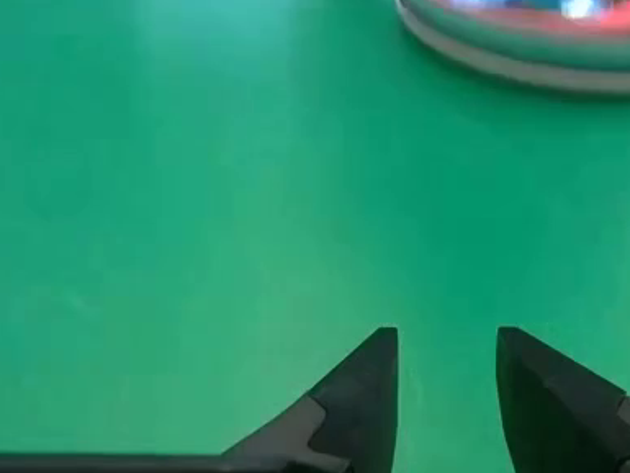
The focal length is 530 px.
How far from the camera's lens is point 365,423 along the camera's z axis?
0.065m

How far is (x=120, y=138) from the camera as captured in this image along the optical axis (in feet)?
1.014

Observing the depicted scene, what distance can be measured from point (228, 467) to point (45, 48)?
0.423 m

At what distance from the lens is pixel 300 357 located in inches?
7.80

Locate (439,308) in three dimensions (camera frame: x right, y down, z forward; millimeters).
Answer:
(51, 29, 210)

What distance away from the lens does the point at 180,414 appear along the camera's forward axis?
18.6 cm

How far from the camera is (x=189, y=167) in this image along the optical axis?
0.286 meters

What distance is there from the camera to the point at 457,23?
1.105 ft

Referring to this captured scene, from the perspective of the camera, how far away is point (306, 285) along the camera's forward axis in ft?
0.733

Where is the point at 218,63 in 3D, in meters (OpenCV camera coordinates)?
(-0.062, -0.115, 0.369)

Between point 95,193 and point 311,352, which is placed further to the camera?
point 95,193

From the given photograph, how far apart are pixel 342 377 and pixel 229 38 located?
361mm

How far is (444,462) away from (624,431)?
11.8 centimetres

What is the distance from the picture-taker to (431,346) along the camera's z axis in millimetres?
197

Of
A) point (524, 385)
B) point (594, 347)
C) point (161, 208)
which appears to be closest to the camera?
point (524, 385)

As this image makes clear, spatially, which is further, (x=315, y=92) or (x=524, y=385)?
(x=315, y=92)

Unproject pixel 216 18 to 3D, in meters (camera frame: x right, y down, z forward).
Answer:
(-0.072, -0.165, 0.423)

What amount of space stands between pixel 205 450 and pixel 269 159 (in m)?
0.157

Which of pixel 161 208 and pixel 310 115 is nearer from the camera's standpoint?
pixel 161 208

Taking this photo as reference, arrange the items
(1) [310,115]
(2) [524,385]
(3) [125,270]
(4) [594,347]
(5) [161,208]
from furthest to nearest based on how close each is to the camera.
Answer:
1. (1) [310,115]
2. (5) [161,208]
3. (3) [125,270]
4. (4) [594,347]
5. (2) [524,385]

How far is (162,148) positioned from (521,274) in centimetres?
19.7

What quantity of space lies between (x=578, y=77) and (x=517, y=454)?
29.2 centimetres

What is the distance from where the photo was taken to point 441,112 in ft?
1.031
